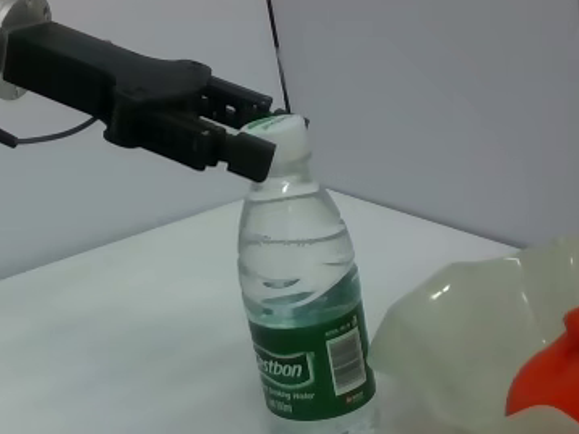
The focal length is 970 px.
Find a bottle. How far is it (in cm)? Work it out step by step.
Position in the image: (308, 321)
Opposite edges: (242, 301), (358, 278)
Apparent size = sqrt((358 - 242)^2 + (301 - 278)^2) = 118 px
Real size: about 5.8 cm
Depth = focal length * real size / apparent size = 970 * 5.8 / 118 = 47.7 cm
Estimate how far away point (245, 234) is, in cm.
47.8
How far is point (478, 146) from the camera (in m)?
0.723
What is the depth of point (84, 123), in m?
0.823
